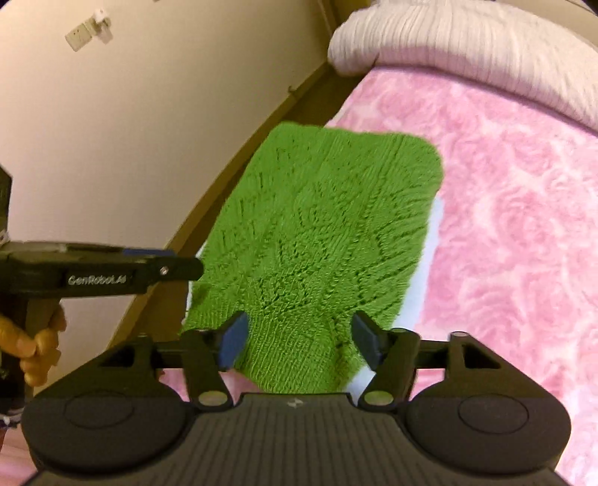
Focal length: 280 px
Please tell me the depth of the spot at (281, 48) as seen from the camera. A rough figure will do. Roughly 131 centimeters.
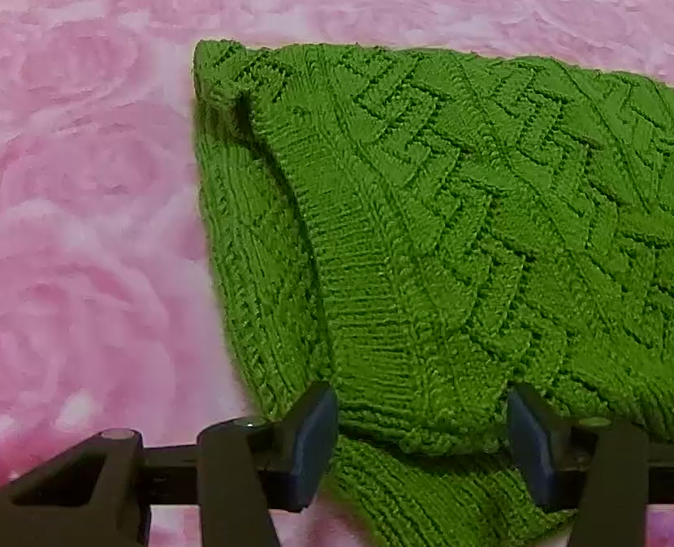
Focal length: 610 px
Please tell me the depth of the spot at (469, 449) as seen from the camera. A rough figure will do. Roughly 18 centimeters.
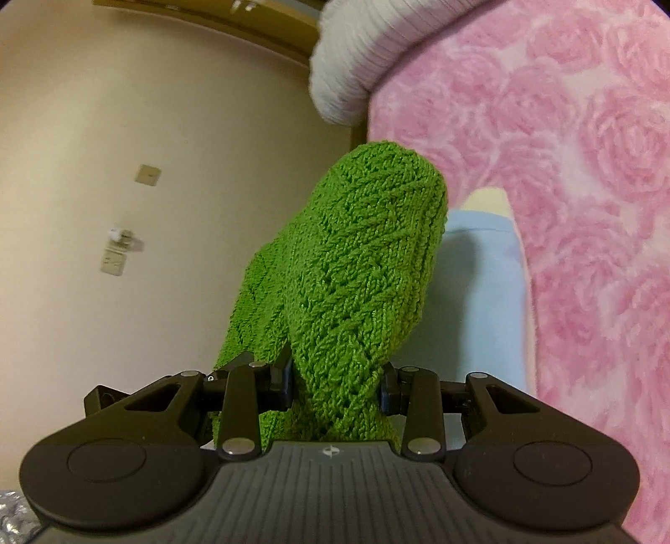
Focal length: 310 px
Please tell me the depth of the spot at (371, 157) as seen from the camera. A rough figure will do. Roughly 15 centimeters.
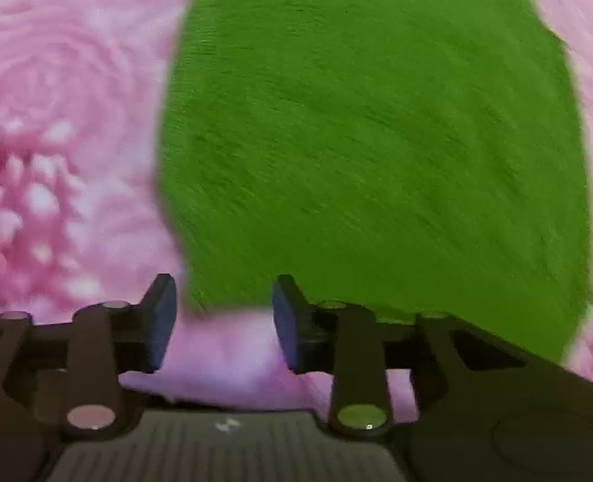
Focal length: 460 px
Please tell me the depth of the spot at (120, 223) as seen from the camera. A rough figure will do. Roughly 24 centimeters.
